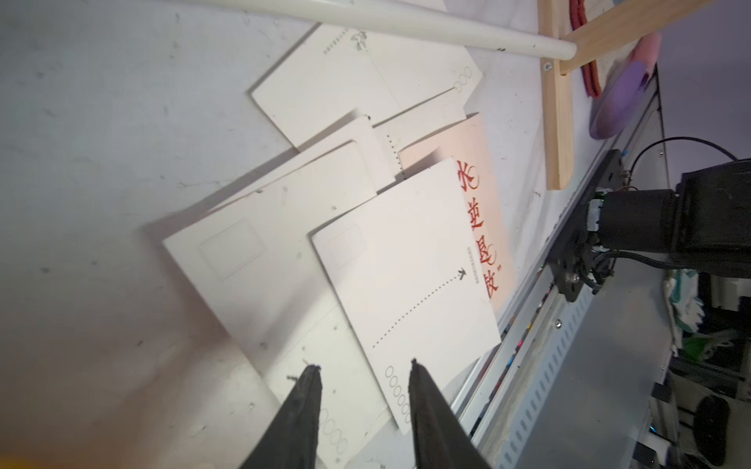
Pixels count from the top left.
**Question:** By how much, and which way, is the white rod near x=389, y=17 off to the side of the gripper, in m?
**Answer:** 0.010 m to the right

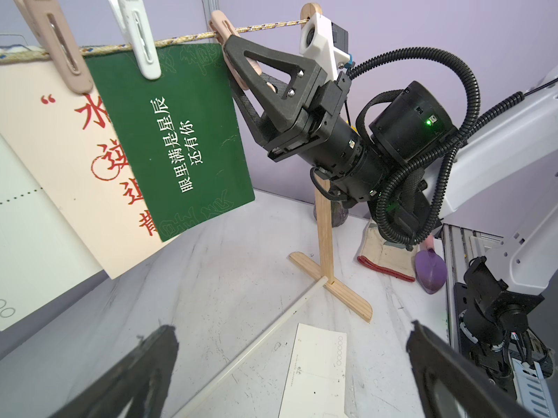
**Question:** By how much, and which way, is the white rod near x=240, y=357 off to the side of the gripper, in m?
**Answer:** 0.096 m to the left

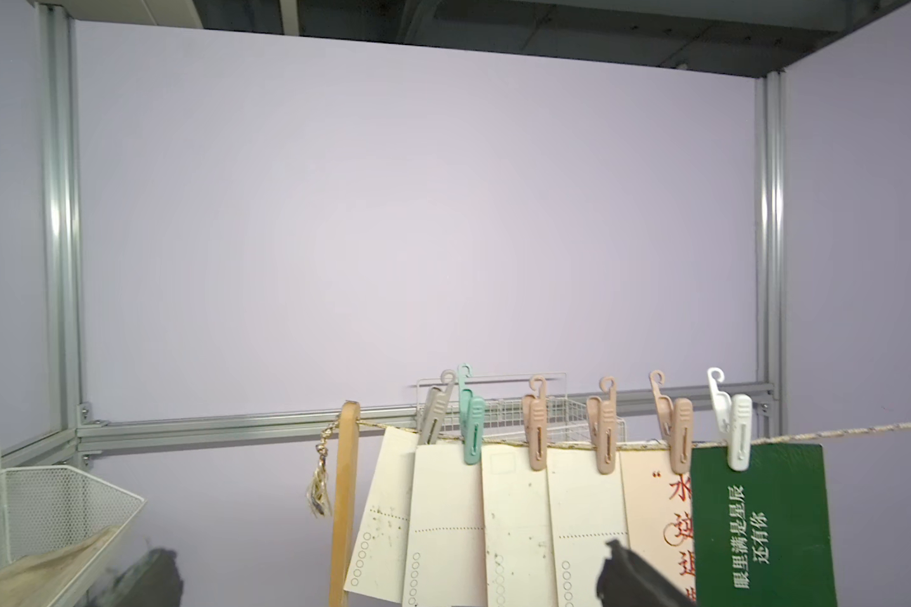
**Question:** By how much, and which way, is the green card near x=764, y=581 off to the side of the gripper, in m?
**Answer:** 0.291 m to the right

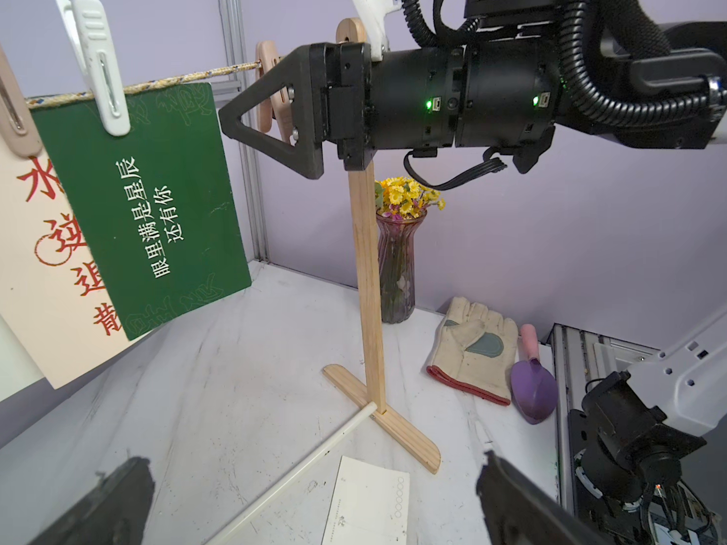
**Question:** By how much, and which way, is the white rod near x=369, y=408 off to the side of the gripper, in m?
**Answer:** 0.074 m to the right

